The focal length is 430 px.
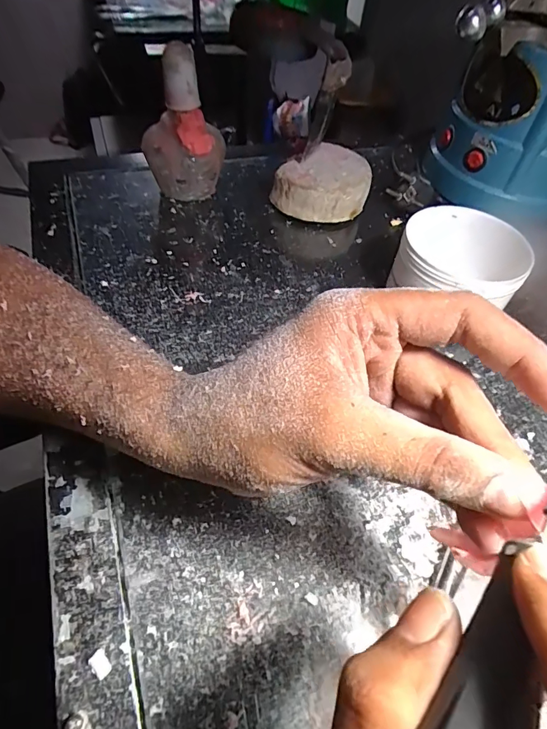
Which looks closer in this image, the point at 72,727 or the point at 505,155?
the point at 72,727

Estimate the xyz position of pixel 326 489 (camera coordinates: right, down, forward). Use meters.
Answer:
(0.031, 0.073, 0.252)

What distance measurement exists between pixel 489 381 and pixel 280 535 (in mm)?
193

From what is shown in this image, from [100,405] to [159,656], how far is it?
0.118 meters

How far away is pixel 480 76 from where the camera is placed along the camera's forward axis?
0.391m

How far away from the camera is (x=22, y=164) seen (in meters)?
1.792

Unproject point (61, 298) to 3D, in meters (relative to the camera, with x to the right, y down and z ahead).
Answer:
(-0.117, -0.036, 0.238)

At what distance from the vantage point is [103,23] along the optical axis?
99.7 cm

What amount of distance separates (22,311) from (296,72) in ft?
2.503

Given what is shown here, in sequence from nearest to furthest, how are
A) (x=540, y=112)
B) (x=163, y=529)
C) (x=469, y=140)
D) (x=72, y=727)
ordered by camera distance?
(x=72, y=727), (x=163, y=529), (x=540, y=112), (x=469, y=140)

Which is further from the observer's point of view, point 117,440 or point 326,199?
point 326,199

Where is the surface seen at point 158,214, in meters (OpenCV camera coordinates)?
(-0.108, -0.140, 0.404)

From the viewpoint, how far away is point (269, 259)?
14.86 inches

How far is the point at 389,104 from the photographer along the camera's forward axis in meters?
0.939

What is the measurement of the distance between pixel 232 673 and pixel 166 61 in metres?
0.409

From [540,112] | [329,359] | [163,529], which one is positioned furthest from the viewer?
[540,112]

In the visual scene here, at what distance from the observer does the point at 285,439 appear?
0.145 meters

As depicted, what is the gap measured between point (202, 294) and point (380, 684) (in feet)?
0.942

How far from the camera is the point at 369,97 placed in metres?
0.884

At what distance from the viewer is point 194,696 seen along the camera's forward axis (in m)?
0.189

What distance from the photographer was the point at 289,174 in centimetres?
39.8

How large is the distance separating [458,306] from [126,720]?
21.7 centimetres

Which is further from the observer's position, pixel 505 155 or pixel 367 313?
pixel 505 155
